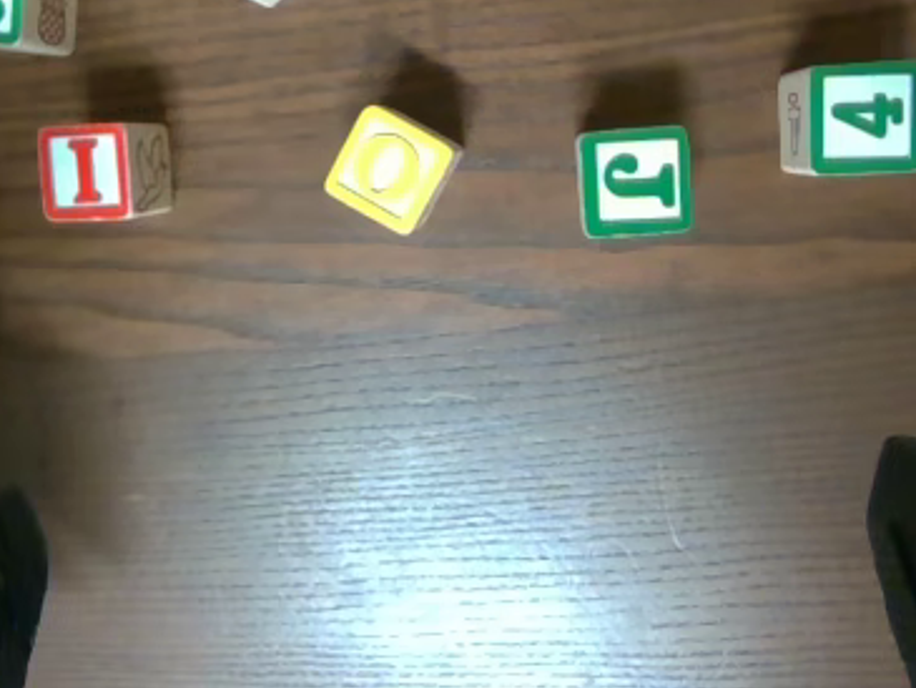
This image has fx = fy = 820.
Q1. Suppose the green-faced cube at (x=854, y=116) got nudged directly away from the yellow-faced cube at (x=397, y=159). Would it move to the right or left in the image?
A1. right

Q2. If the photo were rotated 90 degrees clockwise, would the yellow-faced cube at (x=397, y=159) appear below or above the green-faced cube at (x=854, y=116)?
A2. above

